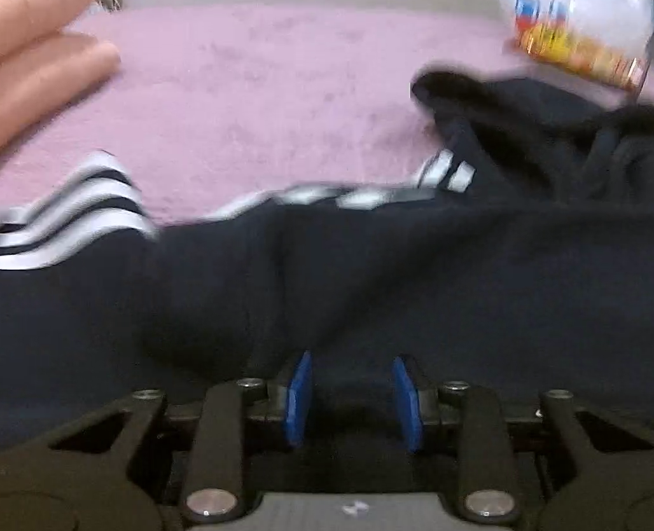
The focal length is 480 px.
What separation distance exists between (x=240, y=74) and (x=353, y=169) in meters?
0.280

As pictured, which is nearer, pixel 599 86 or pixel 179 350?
pixel 179 350

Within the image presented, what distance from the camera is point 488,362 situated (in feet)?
0.538

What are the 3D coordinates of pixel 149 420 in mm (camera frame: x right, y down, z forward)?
(-34, 30, 84)

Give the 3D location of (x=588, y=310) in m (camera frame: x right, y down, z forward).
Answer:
(0.113, 0.020, 0.185)

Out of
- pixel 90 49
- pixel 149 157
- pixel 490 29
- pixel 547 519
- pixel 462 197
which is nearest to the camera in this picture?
pixel 547 519

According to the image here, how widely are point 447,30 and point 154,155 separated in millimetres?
801

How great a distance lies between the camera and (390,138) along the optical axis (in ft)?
1.285

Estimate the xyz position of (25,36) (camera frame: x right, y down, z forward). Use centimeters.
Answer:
(-32.6, -23.8, 38.9)

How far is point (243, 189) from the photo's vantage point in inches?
12.12

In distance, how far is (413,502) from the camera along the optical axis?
60 mm

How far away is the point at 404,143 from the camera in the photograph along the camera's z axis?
383 mm

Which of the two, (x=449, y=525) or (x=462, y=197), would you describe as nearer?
(x=449, y=525)

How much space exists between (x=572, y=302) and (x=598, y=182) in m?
0.140

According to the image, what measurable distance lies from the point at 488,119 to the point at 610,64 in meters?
0.513

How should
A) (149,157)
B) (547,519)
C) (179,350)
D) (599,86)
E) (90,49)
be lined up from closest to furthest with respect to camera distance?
(547,519) < (179,350) < (149,157) < (90,49) < (599,86)

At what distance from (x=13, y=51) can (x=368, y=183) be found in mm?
397

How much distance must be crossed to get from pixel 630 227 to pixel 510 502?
0.785 ft

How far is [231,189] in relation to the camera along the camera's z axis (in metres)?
0.309

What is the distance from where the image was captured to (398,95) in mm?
494

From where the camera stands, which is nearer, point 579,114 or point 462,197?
point 462,197

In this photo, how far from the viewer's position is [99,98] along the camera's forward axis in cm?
46.5

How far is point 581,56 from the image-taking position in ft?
2.118
